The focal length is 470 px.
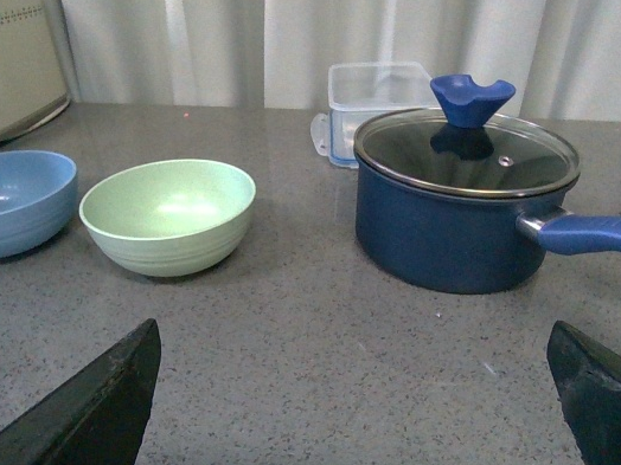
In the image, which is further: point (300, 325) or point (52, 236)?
point (52, 236)

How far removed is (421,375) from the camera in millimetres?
276

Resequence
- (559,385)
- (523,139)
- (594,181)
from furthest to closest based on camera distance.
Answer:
1. (594,181)
2. (523,139)
3. (559,385)

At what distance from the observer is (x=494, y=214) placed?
0.962 feet

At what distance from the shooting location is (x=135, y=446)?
8.9cm

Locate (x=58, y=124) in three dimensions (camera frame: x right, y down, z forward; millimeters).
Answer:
(-358, -153, 661)

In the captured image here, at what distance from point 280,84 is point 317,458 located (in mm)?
577

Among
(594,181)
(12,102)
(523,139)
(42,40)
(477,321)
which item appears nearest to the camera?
(477,321)

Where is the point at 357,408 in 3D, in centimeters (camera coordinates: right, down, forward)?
(2.5, 9.6, 25.6)

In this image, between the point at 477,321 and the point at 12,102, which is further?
the point at 12,102

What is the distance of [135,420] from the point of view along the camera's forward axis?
0.088m

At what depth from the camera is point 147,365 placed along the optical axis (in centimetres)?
9.2

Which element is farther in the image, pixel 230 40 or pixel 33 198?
pixel 230 40

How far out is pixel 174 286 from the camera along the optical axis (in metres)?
0.346

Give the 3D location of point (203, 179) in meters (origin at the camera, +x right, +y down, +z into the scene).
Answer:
(-0.095, -0.047, 0.417)

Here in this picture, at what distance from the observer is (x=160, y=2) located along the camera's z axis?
66.0 cm

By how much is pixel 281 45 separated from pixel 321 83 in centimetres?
8.0

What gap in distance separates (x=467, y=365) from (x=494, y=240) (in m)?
0.082

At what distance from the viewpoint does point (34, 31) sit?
628 mm

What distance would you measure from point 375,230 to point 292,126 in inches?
13.23

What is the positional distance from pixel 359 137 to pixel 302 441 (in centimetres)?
22.4

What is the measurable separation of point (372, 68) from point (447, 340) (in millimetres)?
480

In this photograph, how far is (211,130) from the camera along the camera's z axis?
25.12 inches
